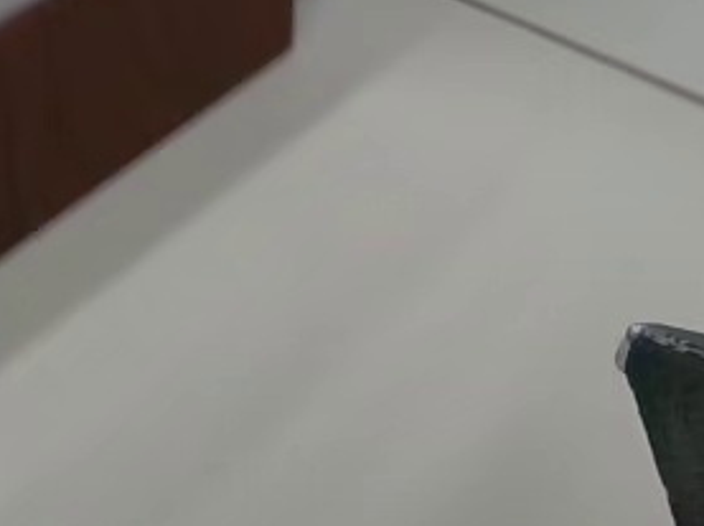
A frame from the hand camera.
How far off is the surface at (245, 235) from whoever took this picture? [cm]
20.4 centimeters from the camera.
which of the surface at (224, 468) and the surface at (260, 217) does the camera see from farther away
The surface at (260, 217), I'd say.
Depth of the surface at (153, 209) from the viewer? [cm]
The camera is 20.8 centimeters from the surface at (153, 209).
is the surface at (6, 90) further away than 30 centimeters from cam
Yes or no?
no
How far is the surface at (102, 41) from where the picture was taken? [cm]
18.8 centimeters or so.
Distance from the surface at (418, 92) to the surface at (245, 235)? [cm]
Best guess: 6.0 centimeters.
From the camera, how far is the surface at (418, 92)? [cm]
Roughly 23.7 centimeters.
